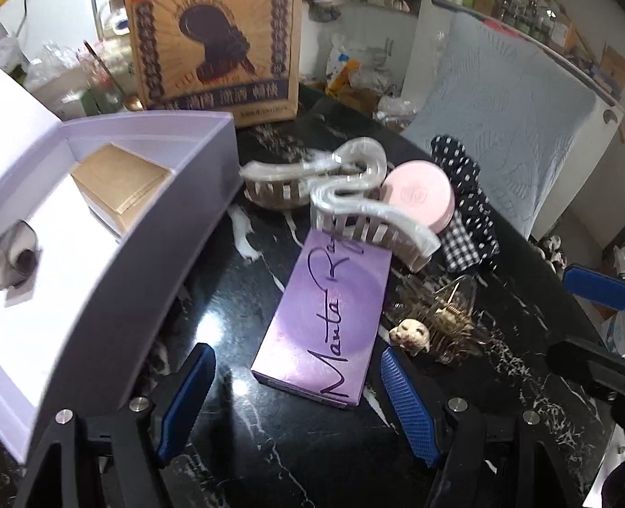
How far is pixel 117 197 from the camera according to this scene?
0.444 ft

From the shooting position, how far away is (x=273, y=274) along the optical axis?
0.162 metres

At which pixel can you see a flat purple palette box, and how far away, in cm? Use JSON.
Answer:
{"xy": [329, 317], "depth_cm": 13.1}

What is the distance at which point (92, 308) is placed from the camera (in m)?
0.083

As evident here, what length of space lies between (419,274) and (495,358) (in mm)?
75

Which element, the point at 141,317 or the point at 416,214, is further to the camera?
the point at 416,214

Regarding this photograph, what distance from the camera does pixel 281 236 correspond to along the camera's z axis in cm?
17.9

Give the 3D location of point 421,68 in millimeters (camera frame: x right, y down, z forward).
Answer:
(627, -1056, 1247)

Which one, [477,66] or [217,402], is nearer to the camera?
[217,402]

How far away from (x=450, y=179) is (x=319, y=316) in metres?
0.133

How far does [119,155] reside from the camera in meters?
0.162

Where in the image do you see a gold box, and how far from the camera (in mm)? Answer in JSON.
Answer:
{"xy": [122, 185], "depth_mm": 142}

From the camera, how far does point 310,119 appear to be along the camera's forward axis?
0.919 feet

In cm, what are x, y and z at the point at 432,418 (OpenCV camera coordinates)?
(3.6, 4.7, 6.7)

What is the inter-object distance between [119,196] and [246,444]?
154 mm

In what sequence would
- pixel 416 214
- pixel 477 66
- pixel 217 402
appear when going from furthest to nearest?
pixel 477 66 → pixel 416 214 → pixel 217 402

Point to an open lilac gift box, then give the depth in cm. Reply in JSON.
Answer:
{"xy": [83, 285], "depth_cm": 14.0}

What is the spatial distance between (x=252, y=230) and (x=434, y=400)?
5.74 inches

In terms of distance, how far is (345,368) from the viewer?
11.7 cm

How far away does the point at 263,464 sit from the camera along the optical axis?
10.0 centimetres

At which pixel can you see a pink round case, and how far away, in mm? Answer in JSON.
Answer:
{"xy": [420, 194], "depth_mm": 166}
